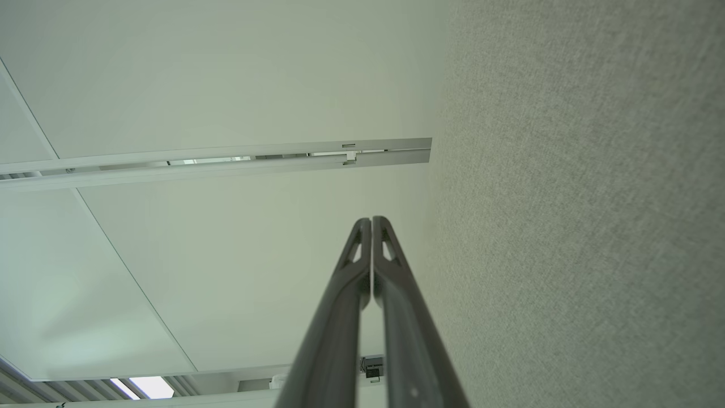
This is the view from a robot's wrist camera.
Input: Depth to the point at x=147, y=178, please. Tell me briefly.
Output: The estimated depth of the point at x=147, y=178 from the camera is 75.2 centimetres.
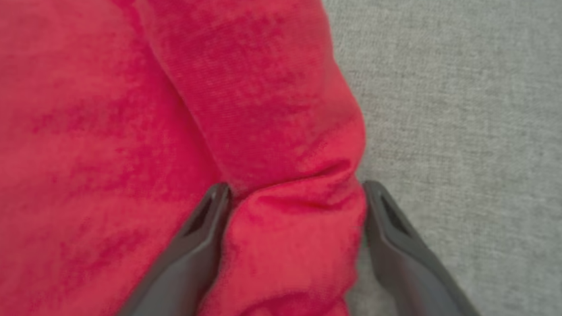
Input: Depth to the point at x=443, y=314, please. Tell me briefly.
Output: The estimated depth of the point at x=443, y=314 from the camera is 6.4 centimetres.
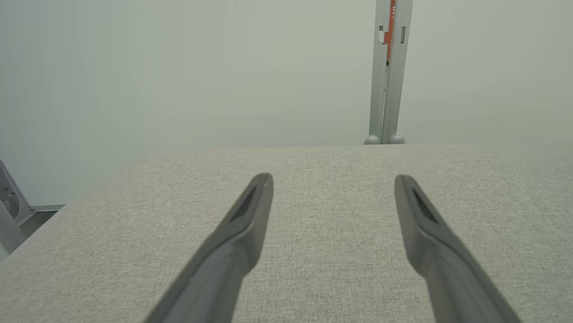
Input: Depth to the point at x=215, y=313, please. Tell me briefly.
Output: The estimated depth of the point at x=215, y=313 from the camera is 6.7 centimetres.
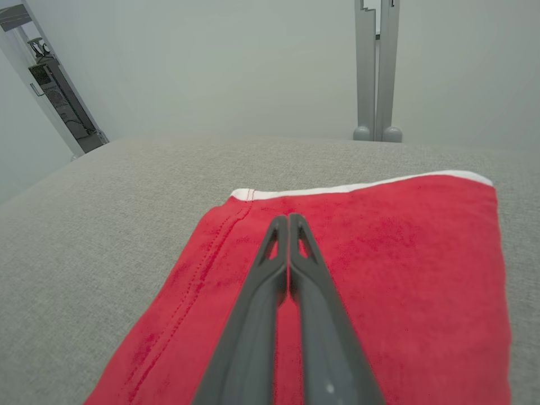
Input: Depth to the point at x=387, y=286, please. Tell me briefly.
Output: The estimated depth of the point at x=387, y=286 from the camera is 11.4 centimetres.
